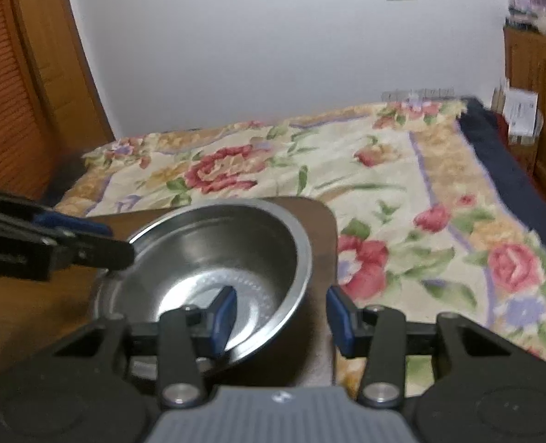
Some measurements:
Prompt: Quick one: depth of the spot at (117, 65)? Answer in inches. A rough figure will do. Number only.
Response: 75

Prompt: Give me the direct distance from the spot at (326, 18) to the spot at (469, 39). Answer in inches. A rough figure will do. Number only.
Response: 31

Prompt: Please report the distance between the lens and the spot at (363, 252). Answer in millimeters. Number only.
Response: 599

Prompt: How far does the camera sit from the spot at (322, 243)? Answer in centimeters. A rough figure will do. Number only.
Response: 23

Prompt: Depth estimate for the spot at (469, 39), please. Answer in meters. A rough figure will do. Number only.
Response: 1.42

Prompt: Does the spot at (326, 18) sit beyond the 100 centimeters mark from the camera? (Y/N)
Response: Y

